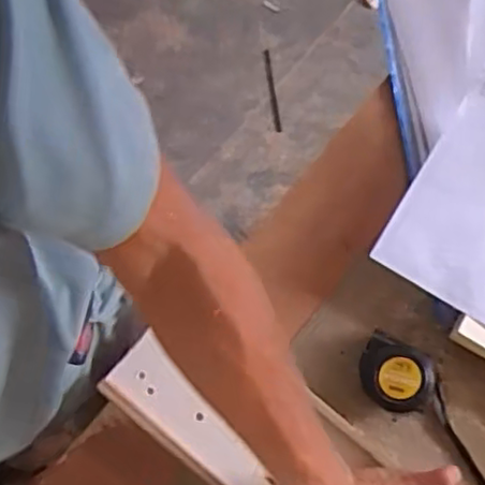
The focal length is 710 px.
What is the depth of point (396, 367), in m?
0.58
